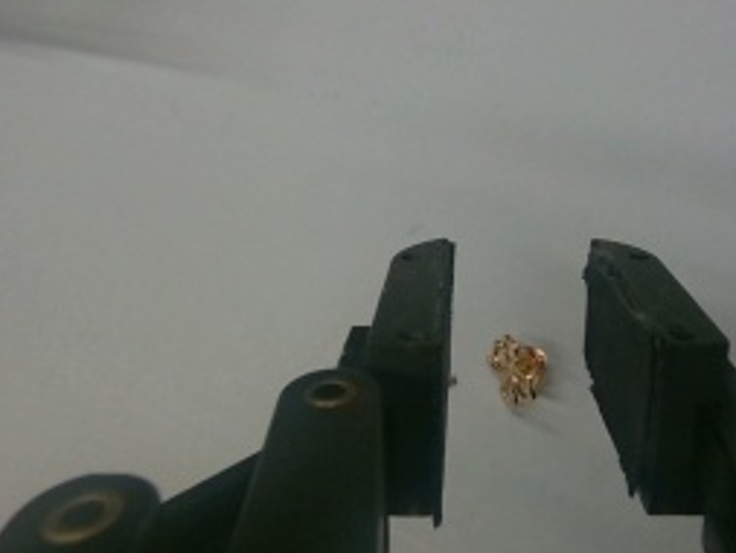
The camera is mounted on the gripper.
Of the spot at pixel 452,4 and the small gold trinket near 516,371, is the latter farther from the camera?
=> No
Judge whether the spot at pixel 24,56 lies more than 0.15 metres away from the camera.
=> Yes
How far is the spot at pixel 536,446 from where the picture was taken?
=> Approx. 0.154 metres
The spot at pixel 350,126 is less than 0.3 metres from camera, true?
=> Yes
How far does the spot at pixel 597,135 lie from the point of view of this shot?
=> Approx. 0.175 metres
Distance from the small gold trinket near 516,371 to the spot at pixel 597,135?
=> Approx. 0.073 metres
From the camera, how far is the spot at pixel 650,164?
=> Approx. 0.166 metres
